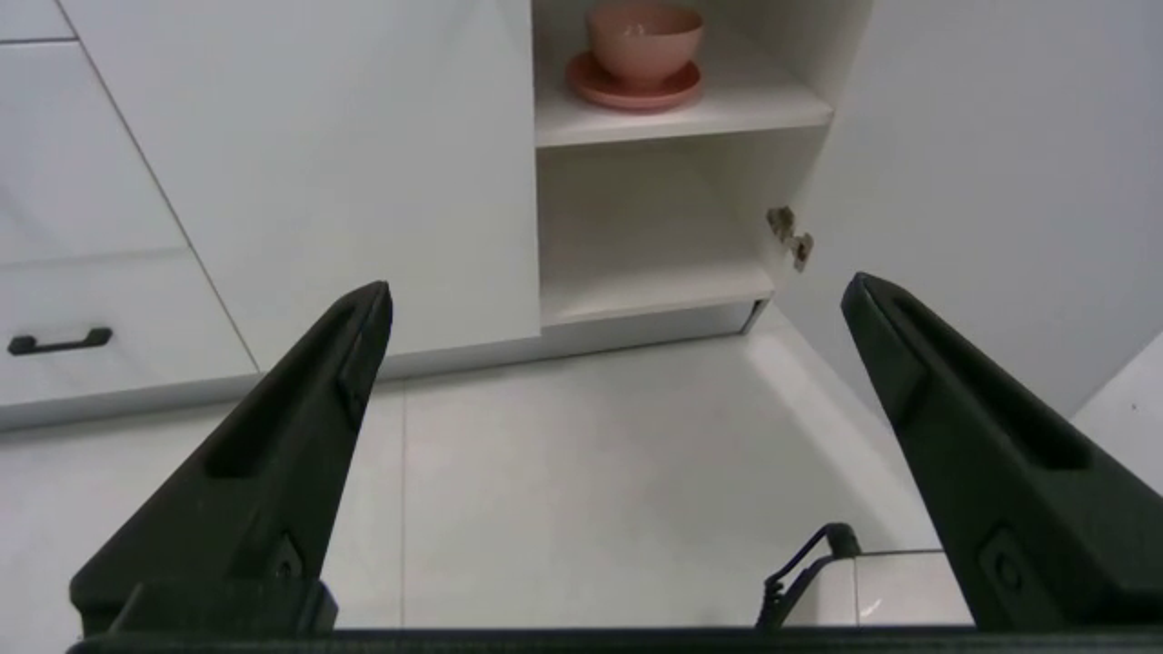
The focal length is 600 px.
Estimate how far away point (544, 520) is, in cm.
77.7
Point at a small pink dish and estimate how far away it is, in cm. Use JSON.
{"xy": [595, 84], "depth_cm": 71.8}
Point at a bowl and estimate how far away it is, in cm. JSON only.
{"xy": [656, 53], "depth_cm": 69.6}
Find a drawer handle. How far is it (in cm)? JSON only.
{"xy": [22, 346], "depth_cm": 68.1}
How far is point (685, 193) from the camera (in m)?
1.066
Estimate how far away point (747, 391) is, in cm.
92.6
